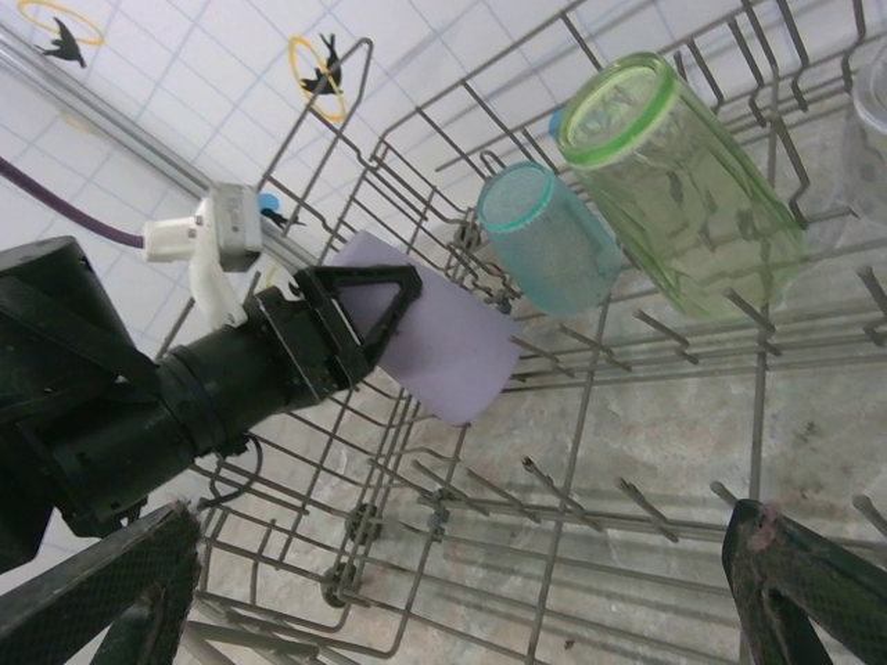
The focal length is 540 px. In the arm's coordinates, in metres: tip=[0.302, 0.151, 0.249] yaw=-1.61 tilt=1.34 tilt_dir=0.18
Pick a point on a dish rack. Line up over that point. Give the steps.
Dish rack: at (549, 529)
Where the gripper would land: below the picture
Error right in the picture ≈ -0.130 m
Error up in the picture ≈ 0.129 m
Picture right, in the arm's axes = (cos(yaw), sin(yaw)) = (cos(-1.61), sin(-1.61)) = (-0.039, -0.999)
Picture up, in the arm's axes = (-sin(yaw), cos(yaw)) = (0.999, -0.039)
Move = error right * picture right + error up * picture up = -0.130 * (-0.039, -0.999) + 0.129 * (0.999, -0.039) = (0.134, 0.125) m
Target = tip + move = (0.302, 0.151) + (0.134, 0.125) = (0.436, 0.276) m
Distance to move = sqrt(0.134^2 + 0.125^2) = 0.183 m
Lined up to begin with (within 0.02 m)? 0.183 >= 0.02, so no
